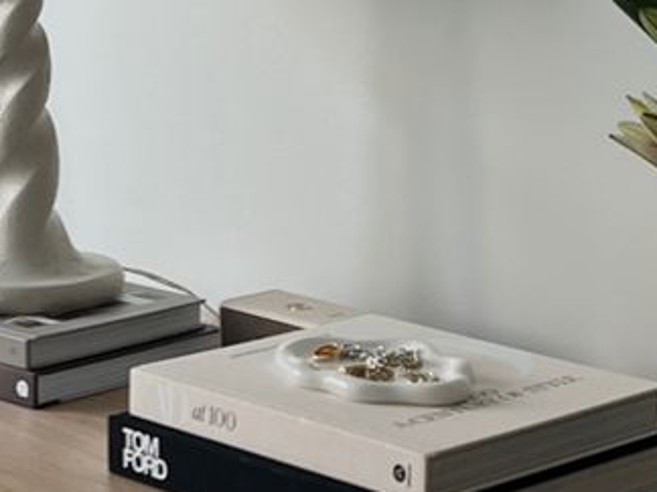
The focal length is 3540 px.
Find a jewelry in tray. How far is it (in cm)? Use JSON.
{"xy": [378, 371], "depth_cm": 271.3}
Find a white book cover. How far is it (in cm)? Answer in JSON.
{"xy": [402, 436], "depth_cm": 257.0}
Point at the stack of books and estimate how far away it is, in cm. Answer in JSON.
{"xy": [394, 448], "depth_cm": 255.2}
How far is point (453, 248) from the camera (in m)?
3.10
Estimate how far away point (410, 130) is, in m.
3.11
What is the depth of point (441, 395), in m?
2.66
